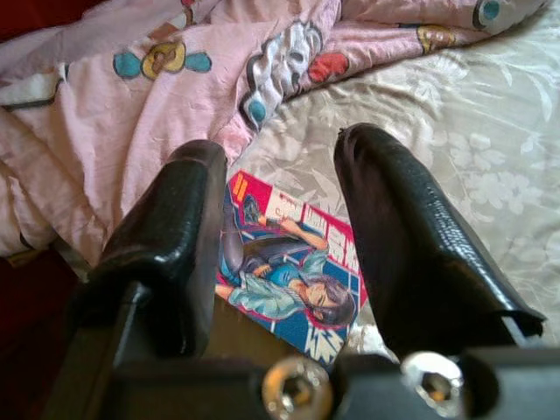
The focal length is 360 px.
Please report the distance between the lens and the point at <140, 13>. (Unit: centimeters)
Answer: ~61.6 cm.
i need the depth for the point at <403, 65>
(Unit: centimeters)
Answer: ~60.0 cm.
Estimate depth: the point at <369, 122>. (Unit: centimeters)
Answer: ~52.3 cm.
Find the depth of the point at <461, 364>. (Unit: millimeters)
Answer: ~62 mm.
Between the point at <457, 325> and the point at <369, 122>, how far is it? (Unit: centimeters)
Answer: ~48.4 cm.
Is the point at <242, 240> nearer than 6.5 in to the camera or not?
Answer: No.
